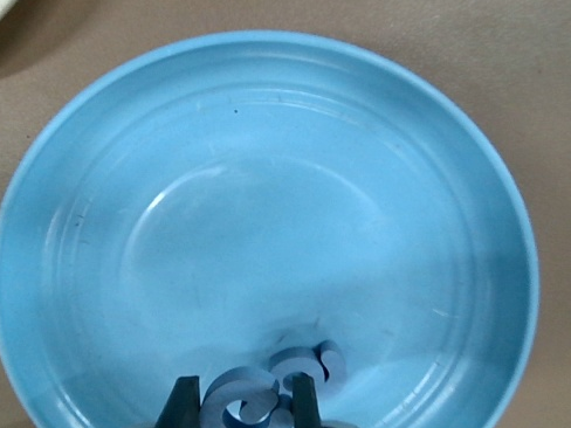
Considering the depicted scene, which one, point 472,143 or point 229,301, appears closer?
point 472,143

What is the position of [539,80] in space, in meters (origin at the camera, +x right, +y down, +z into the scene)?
(0.094, -0.050, 0.172)

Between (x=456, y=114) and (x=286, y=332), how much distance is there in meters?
0.11

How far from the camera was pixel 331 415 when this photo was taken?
0.20 metres

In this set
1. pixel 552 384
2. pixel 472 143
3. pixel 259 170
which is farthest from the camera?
pixel 552 384

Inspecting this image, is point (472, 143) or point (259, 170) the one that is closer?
point (472, 143)

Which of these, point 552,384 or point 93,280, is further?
point 552,384

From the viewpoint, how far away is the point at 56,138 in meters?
0.15

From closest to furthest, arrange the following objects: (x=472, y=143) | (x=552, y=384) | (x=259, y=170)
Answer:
(x=472, y=143) → (x=259, y=170) → (x=552, y=384)

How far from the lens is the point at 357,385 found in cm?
19.2

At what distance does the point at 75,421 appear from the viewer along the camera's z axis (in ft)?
0.58

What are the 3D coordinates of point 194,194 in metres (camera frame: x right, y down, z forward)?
(-0.035, -0.007, 0.174)

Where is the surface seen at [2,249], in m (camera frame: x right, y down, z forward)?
(-0.099, 0.012, 0.155)

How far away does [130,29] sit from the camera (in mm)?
166

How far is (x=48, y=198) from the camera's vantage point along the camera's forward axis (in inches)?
6.32

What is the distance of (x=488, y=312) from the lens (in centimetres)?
17.3

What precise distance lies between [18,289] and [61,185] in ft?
0.14

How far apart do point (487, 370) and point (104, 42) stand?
19.1 centimetres

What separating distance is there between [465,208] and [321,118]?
6.2 centimetres

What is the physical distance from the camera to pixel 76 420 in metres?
0.18

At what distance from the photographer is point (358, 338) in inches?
7.39

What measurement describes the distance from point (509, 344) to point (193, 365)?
12.6 centimetres

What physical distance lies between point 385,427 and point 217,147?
13.7 centimetres
